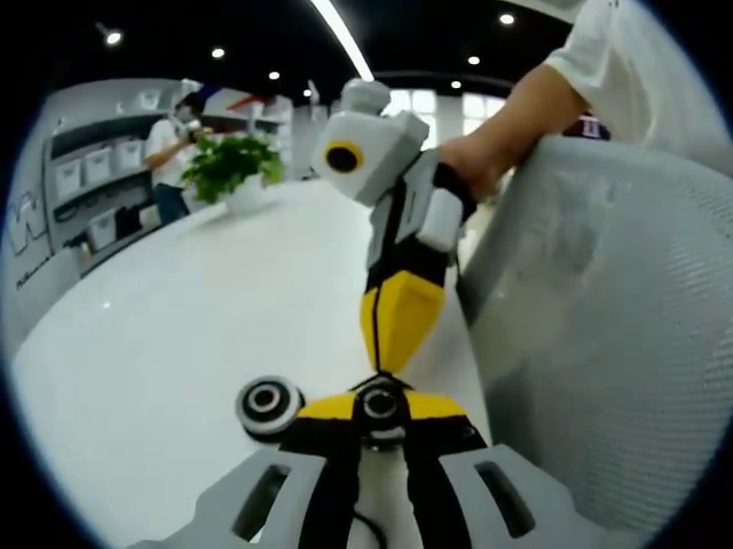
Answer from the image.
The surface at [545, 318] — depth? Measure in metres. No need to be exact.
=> Roughly 0.15 metres.
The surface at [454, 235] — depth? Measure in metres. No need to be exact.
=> Roughly 0.12 metres.
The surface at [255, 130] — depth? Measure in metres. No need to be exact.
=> Roughly 2.87 metres.
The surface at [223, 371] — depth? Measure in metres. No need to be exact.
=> Roughly 0.16 metres.
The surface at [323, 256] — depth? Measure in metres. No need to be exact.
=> Roughly 0.35 metres.
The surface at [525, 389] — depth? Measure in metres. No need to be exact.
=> Roughly 0.14 metres.
